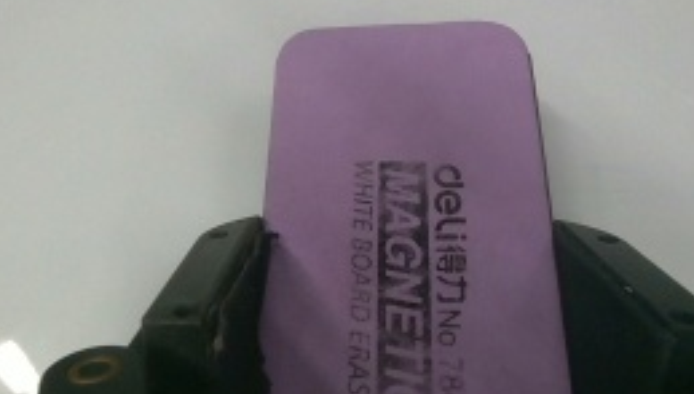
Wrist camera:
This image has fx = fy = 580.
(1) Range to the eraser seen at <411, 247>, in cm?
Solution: 8.6
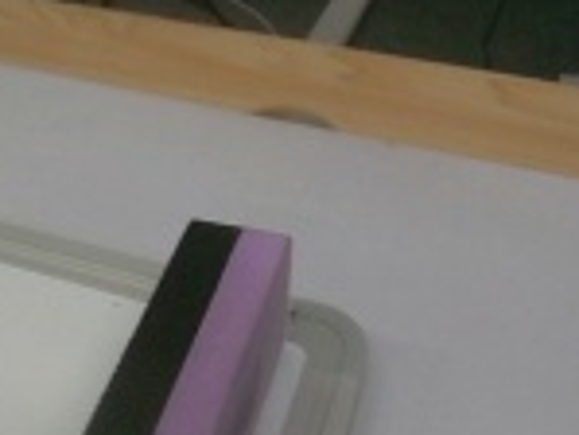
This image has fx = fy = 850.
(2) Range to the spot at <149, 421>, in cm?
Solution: 18.3
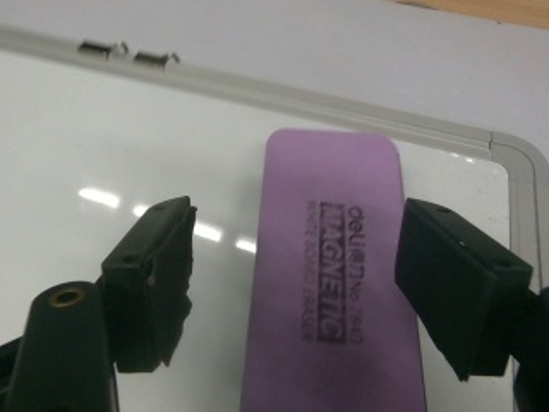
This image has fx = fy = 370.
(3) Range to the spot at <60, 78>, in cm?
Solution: 19.3
